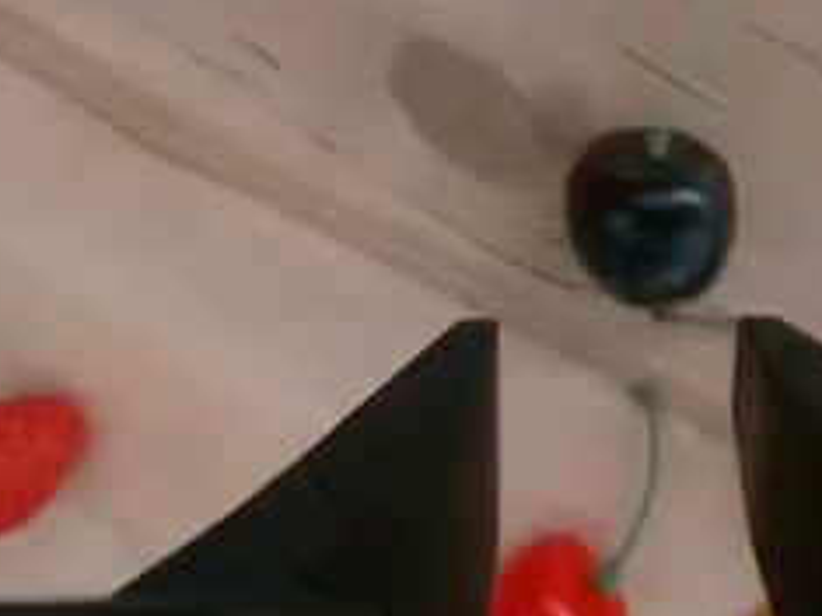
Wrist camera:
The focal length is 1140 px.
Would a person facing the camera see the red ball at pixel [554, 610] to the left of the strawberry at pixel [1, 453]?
yes

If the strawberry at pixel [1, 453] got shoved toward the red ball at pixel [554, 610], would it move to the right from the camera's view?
yes

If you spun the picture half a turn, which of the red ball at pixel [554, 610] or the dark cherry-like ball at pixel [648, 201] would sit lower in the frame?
the dark cherry-like ball

